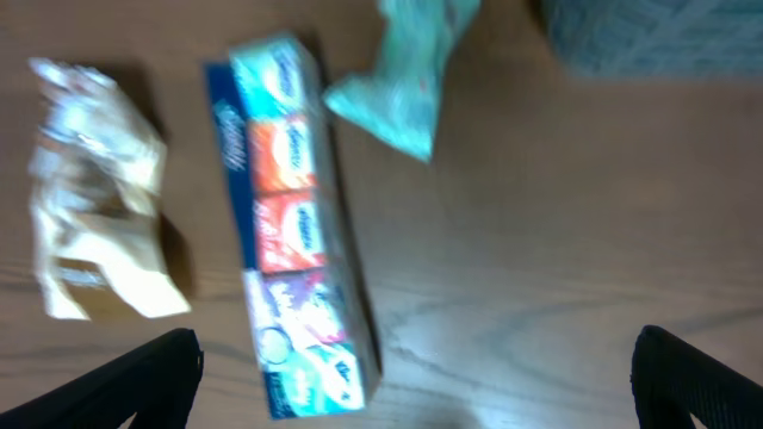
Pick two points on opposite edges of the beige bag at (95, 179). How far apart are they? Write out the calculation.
Physical span ≈ 21.4 cm
Endpoints: (78, 66), (116, 315)
Span in the image = √((116 − 78)² + (315 − 66)²) = 252 px
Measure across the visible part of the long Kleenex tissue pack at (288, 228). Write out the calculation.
Physical span ≈ 7.3 cm
Endpoints: (241, 238), (340, 218)
Span in the image = √((340 − 241)² + (238 − 218)²) = 101 px
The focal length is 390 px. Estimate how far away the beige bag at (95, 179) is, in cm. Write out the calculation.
Distance from the camera = focal length × physical span / span in the image = 390 × 21.4 / 252 = 33.1 cm
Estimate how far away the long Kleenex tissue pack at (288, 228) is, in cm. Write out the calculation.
Distance from the camera = focal length × physical span / span in the image = 390 × 7.3 / 101 = 28.2 cm
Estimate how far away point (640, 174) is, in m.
0.291
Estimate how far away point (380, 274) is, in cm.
31.9
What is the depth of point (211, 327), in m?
0.341
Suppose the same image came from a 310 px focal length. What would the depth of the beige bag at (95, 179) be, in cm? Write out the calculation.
Distance from the camera = focal length × physical span / span in the image = 310 × 21.4 / 252 = 26.3 cm
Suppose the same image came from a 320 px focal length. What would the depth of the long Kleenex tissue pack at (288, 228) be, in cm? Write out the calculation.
Distance from the camera = focal length × physical span / span in the image = 320 × 7.3 / 101 = 23.1 cm
